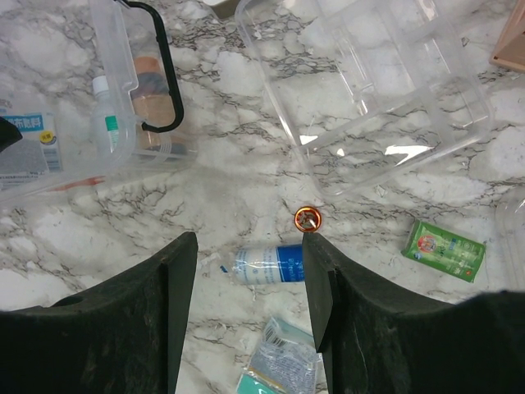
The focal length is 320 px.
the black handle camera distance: 26.8cm.
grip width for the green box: 3.3cm.
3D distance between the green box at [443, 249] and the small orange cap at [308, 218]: 11.7cm.
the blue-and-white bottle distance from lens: 29.1cm.
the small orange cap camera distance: 30.6cm.
